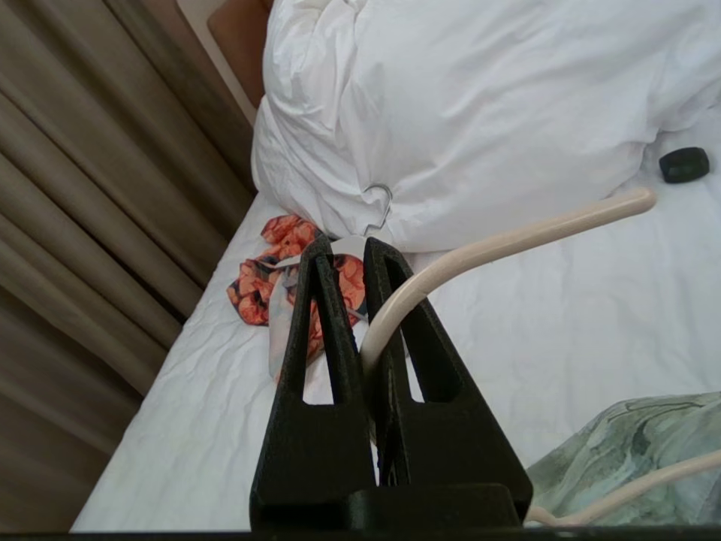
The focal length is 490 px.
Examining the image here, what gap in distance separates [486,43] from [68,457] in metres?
1.585

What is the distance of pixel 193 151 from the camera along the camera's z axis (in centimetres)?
180.6

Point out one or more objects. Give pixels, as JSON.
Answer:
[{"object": "shirt", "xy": [644, 443]}, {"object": "hanger", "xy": [509, 240]}]

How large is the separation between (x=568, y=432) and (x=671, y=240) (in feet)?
1.022

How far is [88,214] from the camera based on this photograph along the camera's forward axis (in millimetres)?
1437

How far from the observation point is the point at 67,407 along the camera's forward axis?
4.667 ft

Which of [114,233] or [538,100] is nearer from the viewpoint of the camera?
[538,100]

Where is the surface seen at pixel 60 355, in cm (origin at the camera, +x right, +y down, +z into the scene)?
(-95.0, 27.0, 142.5)

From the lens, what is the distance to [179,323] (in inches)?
65.42

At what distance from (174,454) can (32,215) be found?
920 millimetres

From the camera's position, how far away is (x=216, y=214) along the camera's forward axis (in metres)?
1.884

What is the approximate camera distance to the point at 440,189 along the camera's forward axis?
78.5 centimetres

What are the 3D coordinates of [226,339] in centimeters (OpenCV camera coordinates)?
(-28.6, 14.6, 99.6)

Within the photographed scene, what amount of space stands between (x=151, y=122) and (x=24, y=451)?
1162mm

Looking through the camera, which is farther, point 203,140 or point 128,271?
point 203,140

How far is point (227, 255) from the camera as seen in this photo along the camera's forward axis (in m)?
1.210

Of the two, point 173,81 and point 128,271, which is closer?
point 128,271

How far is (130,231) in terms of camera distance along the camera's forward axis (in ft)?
5.049
